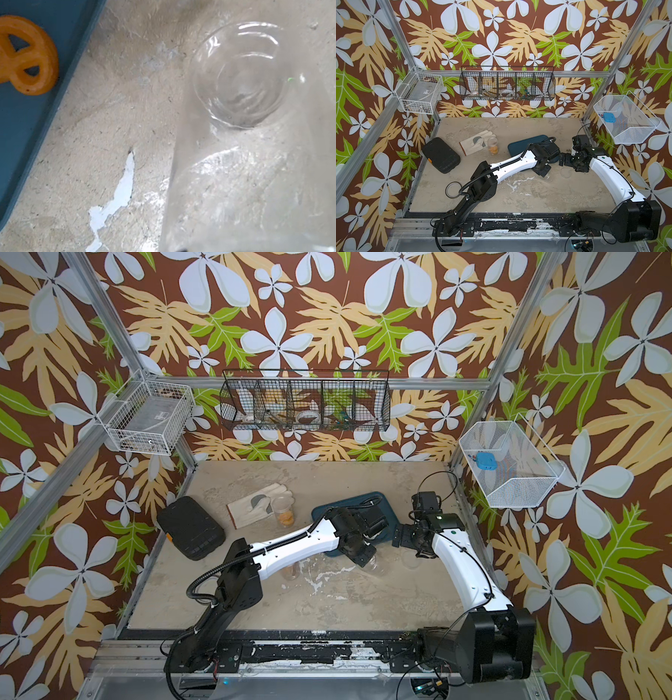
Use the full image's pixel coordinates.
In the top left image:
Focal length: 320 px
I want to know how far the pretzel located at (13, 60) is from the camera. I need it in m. 0.163
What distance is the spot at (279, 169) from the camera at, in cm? 19.8
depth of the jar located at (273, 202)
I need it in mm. 203
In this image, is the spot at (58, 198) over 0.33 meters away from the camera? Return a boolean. false
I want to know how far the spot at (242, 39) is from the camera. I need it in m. 0.178
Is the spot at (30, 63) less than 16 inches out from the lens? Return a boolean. true
